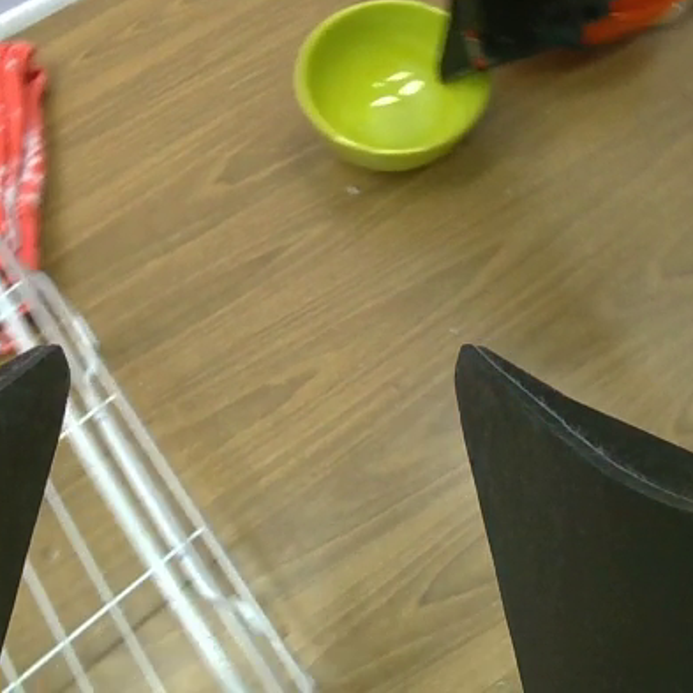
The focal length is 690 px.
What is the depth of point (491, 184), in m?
0.428
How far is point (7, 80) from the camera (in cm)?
48.9
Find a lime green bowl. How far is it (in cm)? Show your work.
Pixel: (372, 94)
Endpoints: (340, 10), (437, 157)
Span in pixels = √((437 - 340)² + (157 - 10)²) = 176 px
True span ≈ 11.1 cm
Distance = focal length × true span / span in pixels = 690 × 11.1 / 176 = 43.5 cm
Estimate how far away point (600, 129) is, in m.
0.432
